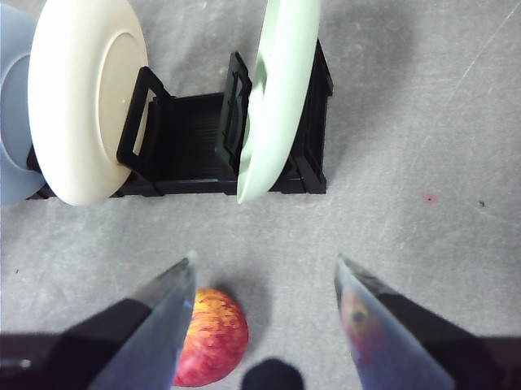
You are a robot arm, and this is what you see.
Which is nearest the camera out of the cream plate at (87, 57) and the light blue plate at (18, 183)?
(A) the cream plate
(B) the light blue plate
A

